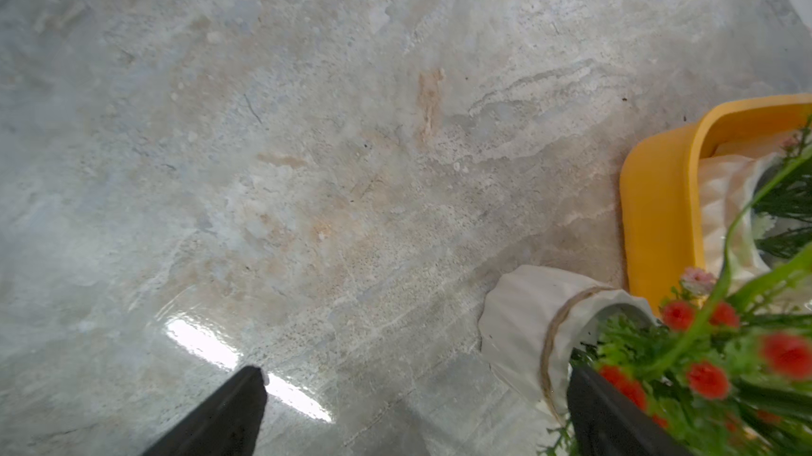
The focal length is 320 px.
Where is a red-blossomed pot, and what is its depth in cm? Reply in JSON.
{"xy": [548, 308], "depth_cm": 18.5}
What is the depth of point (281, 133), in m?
0.199
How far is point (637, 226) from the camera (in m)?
0.257
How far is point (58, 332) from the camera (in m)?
0.163
